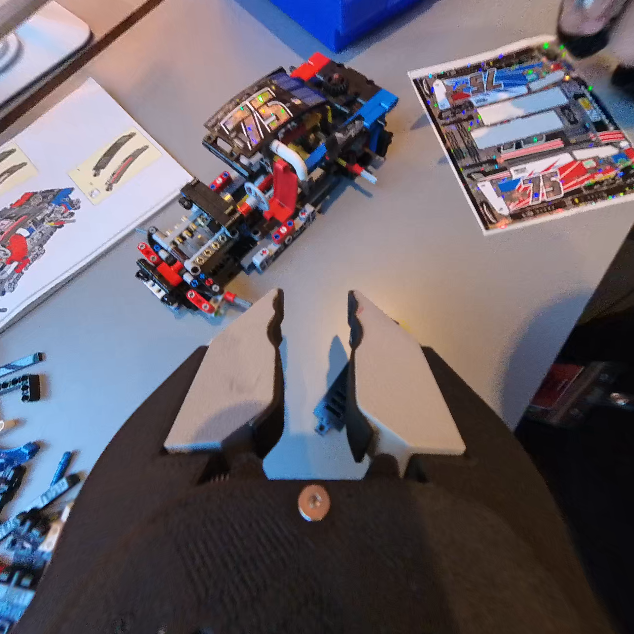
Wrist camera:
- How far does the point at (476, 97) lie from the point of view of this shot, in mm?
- 269 millimetres
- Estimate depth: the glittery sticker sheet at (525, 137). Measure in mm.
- 253 millimetres
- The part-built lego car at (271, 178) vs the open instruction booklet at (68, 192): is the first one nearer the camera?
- yes
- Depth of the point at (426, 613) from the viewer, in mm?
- 38 millimetres
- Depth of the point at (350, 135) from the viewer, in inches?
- 7.9 inches
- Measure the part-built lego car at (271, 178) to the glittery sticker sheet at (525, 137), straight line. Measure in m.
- 0.245 metres
